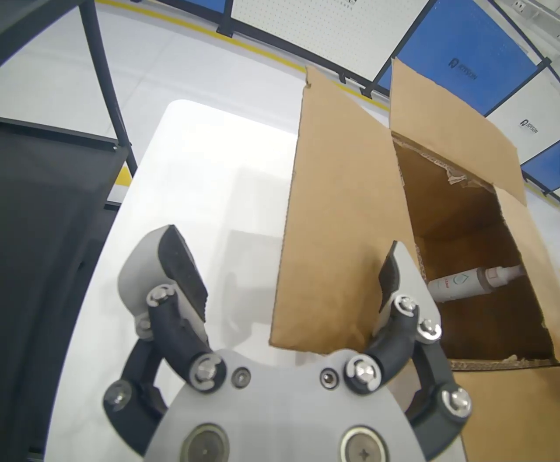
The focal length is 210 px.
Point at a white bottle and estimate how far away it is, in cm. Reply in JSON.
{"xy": [467, 281], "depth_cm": 28.6}
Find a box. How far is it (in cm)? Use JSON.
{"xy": [345, 197], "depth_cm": 14.4}
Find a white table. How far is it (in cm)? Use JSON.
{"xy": [193, 175], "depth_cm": 30.1}
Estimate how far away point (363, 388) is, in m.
0.053
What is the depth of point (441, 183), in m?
0.283
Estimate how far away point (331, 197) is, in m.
0.137
